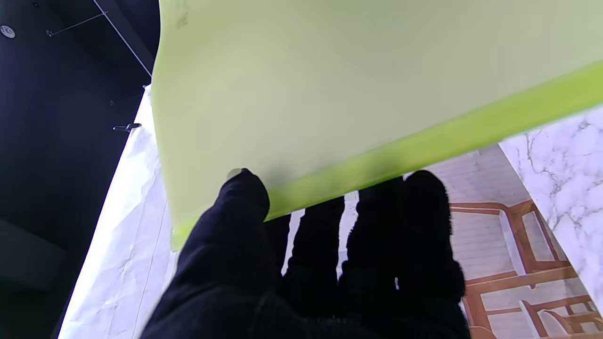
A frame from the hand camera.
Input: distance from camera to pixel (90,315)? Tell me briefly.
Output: From the viewpoint of this photo, pixel (90,315) is 63.0 cm away.
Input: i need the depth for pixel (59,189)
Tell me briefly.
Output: Pixel (59,189) is at a depth of 224.0 cm.
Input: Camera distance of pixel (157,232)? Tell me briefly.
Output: In this image, the depth of pixel (157,232) is roughly 68.9 cm.
